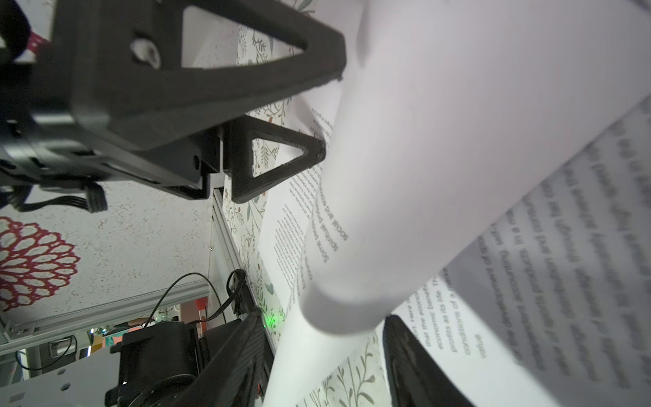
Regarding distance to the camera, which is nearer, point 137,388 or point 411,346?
point 411,346

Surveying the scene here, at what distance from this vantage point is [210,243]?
59.4 cm

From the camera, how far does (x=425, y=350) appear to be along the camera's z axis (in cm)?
7.2

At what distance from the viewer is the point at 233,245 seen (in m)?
0.415

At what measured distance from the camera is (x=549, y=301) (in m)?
0.080

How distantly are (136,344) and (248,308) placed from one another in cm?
12.8

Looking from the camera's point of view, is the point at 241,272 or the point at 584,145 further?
the point at 241,272

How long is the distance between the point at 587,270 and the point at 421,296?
0.064 m

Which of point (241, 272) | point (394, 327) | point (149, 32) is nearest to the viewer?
point (149, 32)

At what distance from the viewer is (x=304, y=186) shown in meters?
0.208

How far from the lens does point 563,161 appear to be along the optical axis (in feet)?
0.248

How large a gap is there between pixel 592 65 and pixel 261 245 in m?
0.301

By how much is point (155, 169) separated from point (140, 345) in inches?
9.53

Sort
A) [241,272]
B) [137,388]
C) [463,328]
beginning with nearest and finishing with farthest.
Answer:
[463,328], [137,388], [241,272]

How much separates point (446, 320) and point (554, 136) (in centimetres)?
8.4

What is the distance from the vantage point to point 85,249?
447 millimetres

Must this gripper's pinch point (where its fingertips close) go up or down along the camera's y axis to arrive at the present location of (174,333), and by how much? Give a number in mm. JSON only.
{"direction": "down", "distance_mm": 90}

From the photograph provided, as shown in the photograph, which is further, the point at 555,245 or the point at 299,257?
the point at 299,257

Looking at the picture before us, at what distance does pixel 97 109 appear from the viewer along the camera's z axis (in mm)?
51

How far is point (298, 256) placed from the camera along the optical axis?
22.6cm

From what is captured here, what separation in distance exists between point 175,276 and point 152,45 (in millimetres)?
669

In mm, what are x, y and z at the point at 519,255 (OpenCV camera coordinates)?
(74, 20, 86)

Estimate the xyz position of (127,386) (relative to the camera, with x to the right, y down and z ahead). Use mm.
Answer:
(-176, 158, 204)

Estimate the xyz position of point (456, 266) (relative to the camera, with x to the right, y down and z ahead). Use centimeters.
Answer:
(6.1, 2.9, 10.5)

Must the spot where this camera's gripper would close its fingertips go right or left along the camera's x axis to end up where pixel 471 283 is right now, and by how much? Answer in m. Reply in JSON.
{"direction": "right", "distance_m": 0.066}

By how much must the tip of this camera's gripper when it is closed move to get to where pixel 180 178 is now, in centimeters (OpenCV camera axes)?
(-6.8, -5.9, 1.6)

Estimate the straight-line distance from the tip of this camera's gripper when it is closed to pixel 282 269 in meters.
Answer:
0.170
